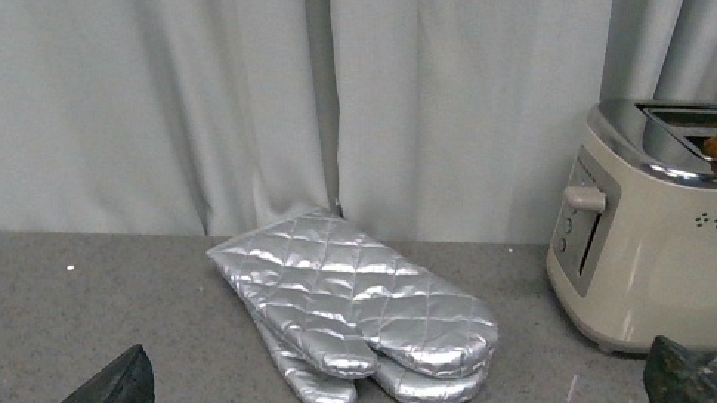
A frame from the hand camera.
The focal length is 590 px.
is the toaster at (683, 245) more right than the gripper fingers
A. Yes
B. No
A. Yes

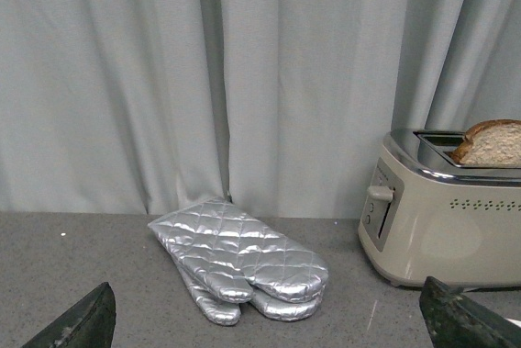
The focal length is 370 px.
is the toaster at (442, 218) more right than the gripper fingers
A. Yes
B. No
A. Yes

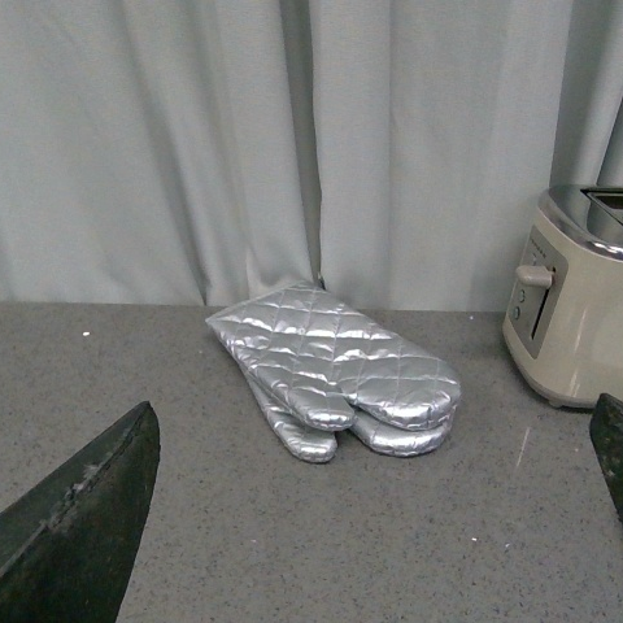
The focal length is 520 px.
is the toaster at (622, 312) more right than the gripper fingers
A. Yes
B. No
A. Yes

